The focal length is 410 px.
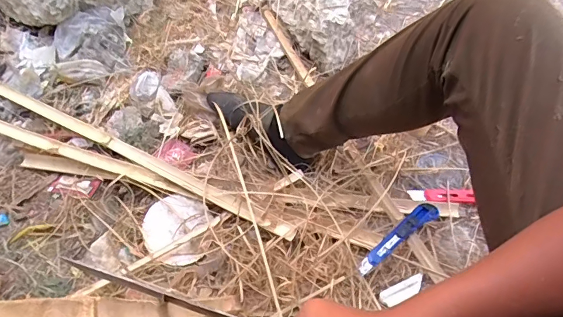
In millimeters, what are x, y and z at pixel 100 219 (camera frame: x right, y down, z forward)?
(-327, 109, 742)

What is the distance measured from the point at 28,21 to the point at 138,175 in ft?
1.502

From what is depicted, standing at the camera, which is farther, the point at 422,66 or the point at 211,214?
the point at 211,214

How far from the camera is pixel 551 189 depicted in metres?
0.394

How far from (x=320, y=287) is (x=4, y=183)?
24.48 inches

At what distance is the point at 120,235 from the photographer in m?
0.727

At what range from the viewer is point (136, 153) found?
0.773 m

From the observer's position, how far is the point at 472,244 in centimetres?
69.4

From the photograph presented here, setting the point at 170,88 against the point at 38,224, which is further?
the point at 170,88

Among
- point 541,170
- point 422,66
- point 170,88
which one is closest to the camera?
point 541,170

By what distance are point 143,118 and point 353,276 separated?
1.679ft

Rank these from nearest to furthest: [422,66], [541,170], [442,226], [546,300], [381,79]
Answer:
[546,300], [541,170], [422,66], [381,79], [442,226]

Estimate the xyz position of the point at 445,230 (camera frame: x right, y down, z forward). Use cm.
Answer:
(28.4, 12.5, 71.1)

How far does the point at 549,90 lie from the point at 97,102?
0.804 meters

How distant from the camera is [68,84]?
895mm

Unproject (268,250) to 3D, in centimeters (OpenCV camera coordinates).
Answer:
(-2.2, 15.4, 68.8)

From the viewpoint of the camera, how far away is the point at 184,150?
0.815m

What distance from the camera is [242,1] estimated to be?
1.003 meters

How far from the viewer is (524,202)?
404mm

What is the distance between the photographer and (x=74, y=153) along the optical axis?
78.0 centimetres

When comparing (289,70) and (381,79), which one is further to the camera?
(289,70)

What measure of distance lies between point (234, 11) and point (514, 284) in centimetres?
86.4
